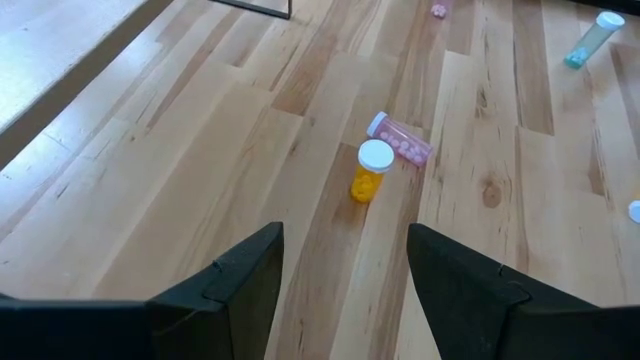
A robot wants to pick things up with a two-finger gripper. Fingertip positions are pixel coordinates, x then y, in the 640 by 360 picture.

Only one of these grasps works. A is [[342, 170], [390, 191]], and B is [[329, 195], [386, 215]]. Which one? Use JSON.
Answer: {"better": "A", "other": "misses"}

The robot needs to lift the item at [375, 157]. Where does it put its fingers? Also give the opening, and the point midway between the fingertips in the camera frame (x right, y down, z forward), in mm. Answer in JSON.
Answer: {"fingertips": [[342, 164], [396, 184]], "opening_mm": 48, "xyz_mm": [39, -7, 273]}

